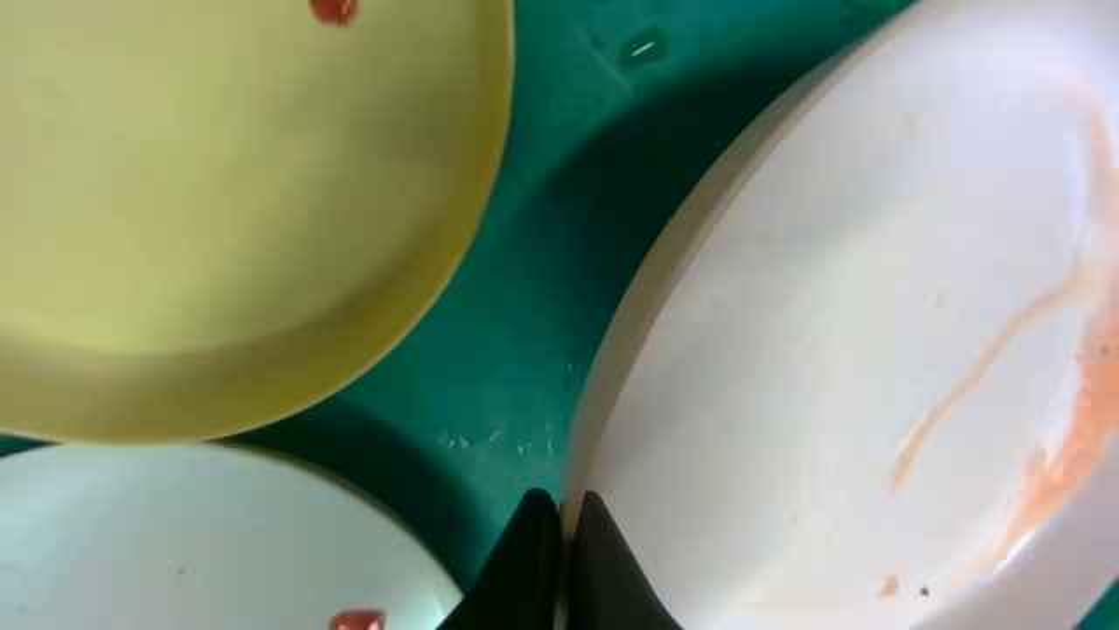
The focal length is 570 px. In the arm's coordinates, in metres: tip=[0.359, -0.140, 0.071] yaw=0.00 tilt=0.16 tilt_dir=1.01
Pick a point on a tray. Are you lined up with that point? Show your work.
Tray: pixel (523, 350)
Going straight down, the gripper lands at: (537, 352)
Offset right in the image ≈ -0.004 m
Offset up in the image ≈ 0.001 m
Image right, in the arm's axes = (cos(yaw), sin(yaw)) = (cos(0.00), sin(0.00)) = (1.000, 0.000)
Image up, in the arm's axes = (-sin(yaw), cos(yaw)) = (0.000, 1.000)
Move = offset right × image right + offset up × image up = -0.004 × (1.000, 0.000) + 0.001 × (0.000, 1.000) = (-0.004, 0.001) m
Target = tip + move = (0.359, -0.140) + (-0.004, 0.001) = (0.355, -0.139) m
Distance to move = √((-0.004)² + 0.001²) = 0.004 m
Lined up (within 0.02 m)? 0.004 < 0.02, so yes
